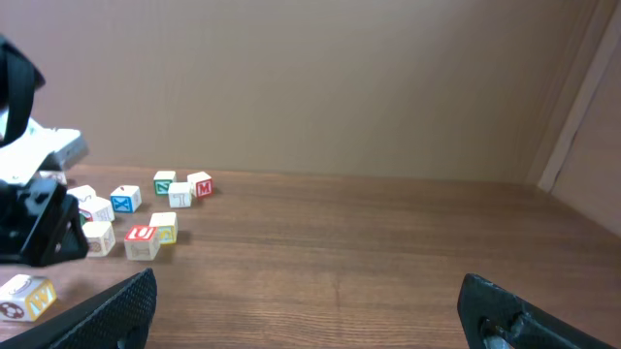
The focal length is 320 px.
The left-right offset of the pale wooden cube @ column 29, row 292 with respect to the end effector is 25.6 centimetres left.
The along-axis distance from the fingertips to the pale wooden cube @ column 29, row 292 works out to 14.2 centimetres.
